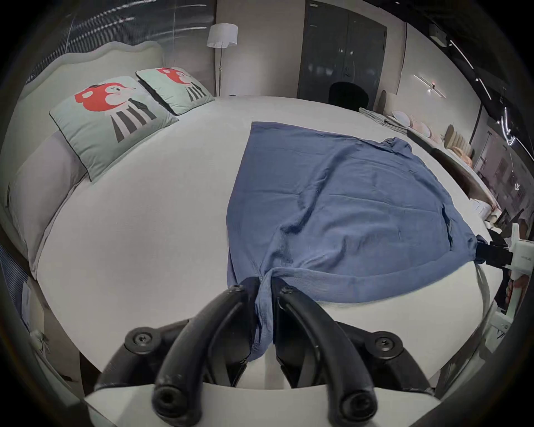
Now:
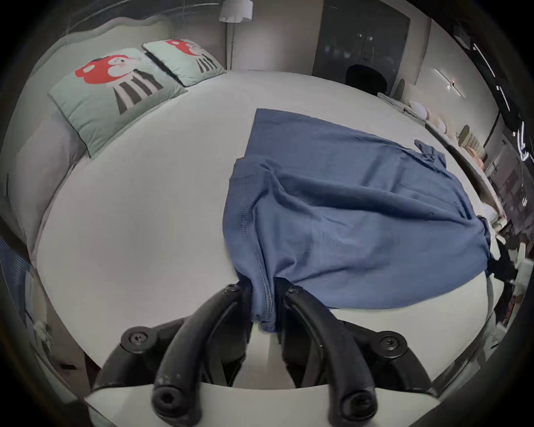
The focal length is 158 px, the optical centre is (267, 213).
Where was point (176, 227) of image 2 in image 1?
[173, 242]
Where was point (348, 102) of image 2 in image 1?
[329, 121]
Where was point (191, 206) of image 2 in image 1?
[186, 225]
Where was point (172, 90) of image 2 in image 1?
[164, 120]
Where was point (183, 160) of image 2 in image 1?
[178, 185]
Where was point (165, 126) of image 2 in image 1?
[161, 153]
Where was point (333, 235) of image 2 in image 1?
[305, 243]
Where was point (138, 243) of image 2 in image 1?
[140, 255]
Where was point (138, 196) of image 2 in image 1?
[139, 216]
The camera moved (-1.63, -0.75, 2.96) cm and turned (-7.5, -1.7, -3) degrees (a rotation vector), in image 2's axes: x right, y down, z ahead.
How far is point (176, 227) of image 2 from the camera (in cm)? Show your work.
In image 1: (173, 242)
Lens distortion: too large to triangulate
Depth by eye ≈ 13.8 cm
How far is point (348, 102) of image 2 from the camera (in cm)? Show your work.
In image 1: (329, 121)
Lens distortion: too large to triangulate
Depth by eye ≈ 43.2 cm
